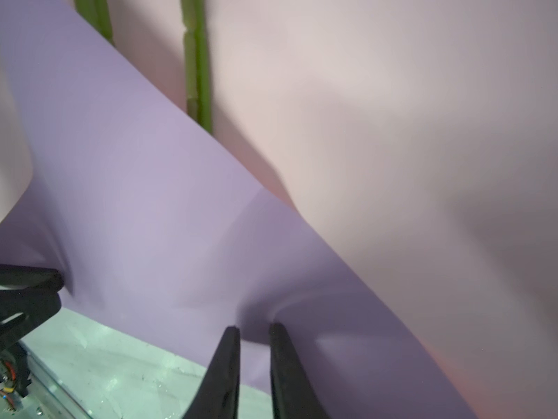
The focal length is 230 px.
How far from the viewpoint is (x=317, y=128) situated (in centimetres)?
7.1

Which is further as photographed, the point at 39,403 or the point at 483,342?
the point at 39,403

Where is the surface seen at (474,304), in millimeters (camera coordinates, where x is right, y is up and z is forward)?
(53, -24, 72)

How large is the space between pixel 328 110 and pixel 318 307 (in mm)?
62

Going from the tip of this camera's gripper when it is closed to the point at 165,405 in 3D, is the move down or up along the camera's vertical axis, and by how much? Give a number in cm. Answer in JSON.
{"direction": "down", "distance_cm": 7.0}

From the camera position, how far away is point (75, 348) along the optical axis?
0.18m

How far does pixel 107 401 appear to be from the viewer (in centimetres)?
18.1

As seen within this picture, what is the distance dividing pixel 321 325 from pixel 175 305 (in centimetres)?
7.0

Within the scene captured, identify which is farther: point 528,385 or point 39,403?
point 39,403

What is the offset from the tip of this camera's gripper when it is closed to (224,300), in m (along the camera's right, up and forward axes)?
(-0.012, 0.012, 0.005)

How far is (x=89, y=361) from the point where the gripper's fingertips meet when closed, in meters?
0.18

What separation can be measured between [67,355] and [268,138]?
0.853ft

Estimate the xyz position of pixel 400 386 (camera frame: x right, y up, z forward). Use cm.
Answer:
(3.9, -5.5, 8.4)

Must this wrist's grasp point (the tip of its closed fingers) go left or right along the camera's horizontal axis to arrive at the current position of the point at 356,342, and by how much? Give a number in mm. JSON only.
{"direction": "right", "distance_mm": 38}

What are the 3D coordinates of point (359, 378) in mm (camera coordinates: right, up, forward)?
(28, -56, 88)

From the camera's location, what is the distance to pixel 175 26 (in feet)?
0.25

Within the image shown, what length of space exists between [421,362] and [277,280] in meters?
0.05

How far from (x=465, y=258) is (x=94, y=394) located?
0.28 metres

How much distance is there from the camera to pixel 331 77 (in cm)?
6.6

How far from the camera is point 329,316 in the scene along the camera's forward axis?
8.6 centimetres

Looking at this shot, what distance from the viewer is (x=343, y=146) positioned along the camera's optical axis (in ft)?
0.23

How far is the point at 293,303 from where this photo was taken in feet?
0.29

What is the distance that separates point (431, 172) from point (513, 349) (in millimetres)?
50

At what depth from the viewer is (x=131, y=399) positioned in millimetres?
163
